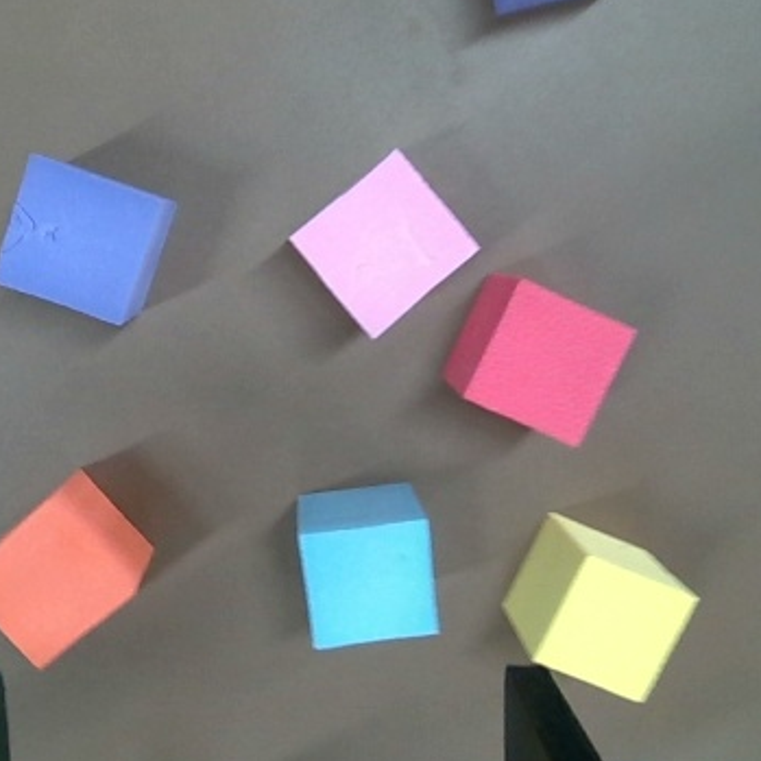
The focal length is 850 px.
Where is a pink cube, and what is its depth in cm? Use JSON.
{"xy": [387, 240], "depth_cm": 37.6}
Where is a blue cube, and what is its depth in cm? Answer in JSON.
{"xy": [86, 236], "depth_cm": 37.1}
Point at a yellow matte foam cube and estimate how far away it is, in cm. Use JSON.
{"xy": [596, 611], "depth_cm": 40.6}
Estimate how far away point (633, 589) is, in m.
0.404
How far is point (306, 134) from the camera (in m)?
0.424
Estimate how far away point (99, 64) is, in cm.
41.5
